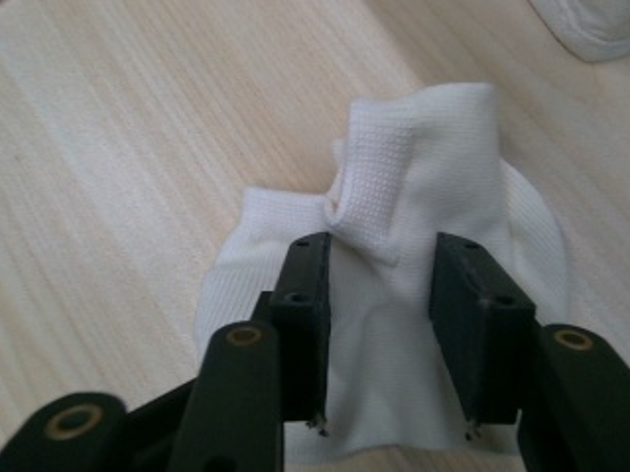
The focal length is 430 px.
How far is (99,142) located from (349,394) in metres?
0.099

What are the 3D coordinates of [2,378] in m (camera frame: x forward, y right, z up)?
(0.124, -0.087, -0.040)

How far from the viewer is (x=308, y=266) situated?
0.269ft

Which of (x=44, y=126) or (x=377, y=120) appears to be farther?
(x=44, y=126)

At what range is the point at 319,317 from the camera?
7.2 cm

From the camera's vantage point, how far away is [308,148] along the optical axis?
120mm

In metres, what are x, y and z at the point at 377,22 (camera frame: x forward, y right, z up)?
(0.121, 0.018, 0.061)

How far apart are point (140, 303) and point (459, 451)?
91mm

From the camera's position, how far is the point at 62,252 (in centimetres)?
12.5

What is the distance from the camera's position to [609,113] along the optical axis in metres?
0.112

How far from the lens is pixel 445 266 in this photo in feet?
0.278

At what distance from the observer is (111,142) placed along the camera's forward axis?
0.414 feet

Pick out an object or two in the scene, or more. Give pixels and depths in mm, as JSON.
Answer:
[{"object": "bunched sock", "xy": [416, 258], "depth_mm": 93}]

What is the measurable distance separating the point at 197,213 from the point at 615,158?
0.115 m

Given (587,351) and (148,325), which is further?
(148,325)

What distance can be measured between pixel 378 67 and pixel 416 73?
11 mm

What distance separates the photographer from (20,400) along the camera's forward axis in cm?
12.3

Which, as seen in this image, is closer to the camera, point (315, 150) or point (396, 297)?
point (396, 297)
